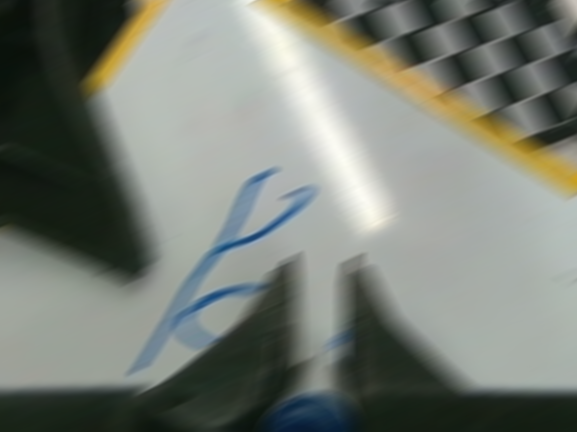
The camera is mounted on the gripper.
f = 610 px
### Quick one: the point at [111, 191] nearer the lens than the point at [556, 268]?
No.

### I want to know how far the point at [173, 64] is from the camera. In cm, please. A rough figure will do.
22cm.

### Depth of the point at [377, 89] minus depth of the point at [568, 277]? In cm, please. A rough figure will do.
3cm.

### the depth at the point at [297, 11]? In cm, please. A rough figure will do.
22cm.

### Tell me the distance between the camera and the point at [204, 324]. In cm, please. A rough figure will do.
21cm.

